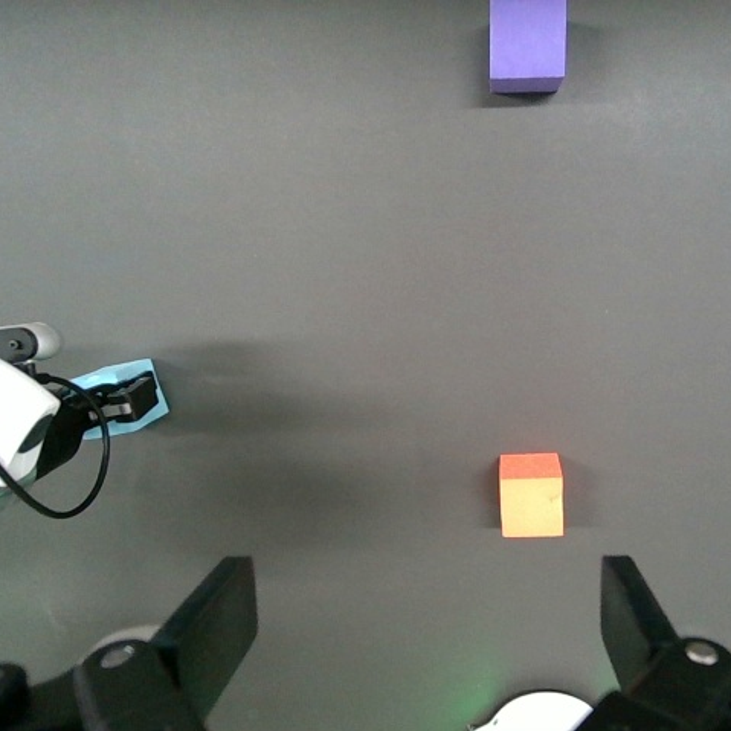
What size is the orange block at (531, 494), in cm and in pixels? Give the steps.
Real span: about 8.4 cm
Edge pixels: (531, 454), (531, 537)
Apparent span = 537 - 454 = 83 px
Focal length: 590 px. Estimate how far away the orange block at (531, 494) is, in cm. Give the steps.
Distance = focal length * real span / apparent span = 590 * 8.4 / 83 = 59.7 cm
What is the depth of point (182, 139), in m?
0.569
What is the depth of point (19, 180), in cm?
59.1
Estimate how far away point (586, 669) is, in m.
0.680
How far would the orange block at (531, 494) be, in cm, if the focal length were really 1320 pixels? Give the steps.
Distance = focal length * real span / apparent span = 1320 * 8.4 / 83 = 133.6 cm
